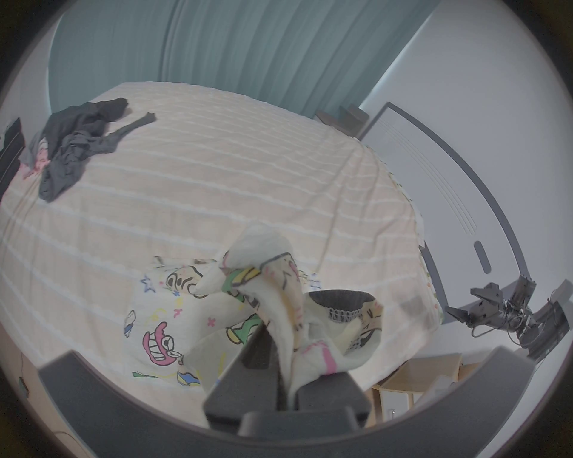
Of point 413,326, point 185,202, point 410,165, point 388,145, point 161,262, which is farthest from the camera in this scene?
point 388,145

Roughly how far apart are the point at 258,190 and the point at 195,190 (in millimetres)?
154

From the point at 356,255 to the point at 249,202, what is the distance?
321mm

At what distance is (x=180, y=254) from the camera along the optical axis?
23.5cm

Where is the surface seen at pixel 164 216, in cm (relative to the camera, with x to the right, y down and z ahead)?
(-23.8, -2.4, 25.5)

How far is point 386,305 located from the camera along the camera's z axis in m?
0.355

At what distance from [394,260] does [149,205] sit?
2.297 feet

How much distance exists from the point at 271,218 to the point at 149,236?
253 mm

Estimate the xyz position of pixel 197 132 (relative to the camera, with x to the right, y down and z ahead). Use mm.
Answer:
(-304, -330, 431)

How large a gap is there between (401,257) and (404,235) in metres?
0.093

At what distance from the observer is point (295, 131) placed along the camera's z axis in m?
0.735

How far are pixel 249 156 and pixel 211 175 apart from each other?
6.19 inches

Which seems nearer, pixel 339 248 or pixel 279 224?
pixel 279 224

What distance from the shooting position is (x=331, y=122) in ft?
3.927

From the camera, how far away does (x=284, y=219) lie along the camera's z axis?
0.373 meters

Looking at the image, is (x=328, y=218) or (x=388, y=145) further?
(x=388, y=145)

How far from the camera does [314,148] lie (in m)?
0.691

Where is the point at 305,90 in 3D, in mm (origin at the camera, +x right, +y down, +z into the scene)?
(163, -1198, 1053)

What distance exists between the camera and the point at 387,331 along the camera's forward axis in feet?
1.026

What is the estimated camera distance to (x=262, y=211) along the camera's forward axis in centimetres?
35.7

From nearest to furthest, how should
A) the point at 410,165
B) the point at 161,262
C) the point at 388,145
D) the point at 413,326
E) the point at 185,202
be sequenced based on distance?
the point at 161,262, the point at 185,202, the point at 413,326, the point at 410,165, the point at 388,145

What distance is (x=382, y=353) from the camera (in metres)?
0.276
